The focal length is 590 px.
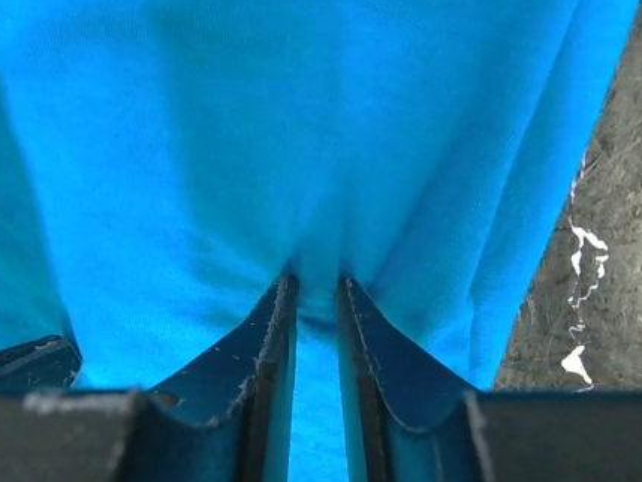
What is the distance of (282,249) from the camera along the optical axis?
0.14m

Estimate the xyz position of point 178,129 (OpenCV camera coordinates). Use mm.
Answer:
(-32, -25, 132)

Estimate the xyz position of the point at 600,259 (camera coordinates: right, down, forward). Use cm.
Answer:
(6.7, 0.4, 13.9)

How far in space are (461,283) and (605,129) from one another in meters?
0.05

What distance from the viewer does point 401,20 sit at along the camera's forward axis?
0.380 ft

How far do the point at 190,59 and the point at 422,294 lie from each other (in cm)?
7.5

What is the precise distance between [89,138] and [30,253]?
3.8 centimetres

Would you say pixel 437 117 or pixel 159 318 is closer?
pixel 437 117

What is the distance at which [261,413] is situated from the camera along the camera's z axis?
0.07m

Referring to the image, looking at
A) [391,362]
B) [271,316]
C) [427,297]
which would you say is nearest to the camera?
[391,362]

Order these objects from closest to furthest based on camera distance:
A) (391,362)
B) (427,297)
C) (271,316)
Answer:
(391,362)
(271,316)
(427,297)

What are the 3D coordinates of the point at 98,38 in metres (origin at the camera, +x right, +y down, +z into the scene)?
(-0.048, -0.044, 0.125)

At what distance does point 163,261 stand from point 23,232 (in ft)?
0.12

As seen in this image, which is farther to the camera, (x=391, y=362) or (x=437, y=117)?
(x=437, y=117)

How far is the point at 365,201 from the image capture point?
0.437 ft

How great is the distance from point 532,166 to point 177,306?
9.1 cm

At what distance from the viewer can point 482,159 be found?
0.12 m

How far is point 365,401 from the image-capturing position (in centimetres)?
7.7

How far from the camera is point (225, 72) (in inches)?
4.93

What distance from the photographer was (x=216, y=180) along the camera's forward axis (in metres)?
0.14

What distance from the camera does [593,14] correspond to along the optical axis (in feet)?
0.37

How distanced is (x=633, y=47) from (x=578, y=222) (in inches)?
1.58

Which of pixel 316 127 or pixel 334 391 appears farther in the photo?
pixel 334 391
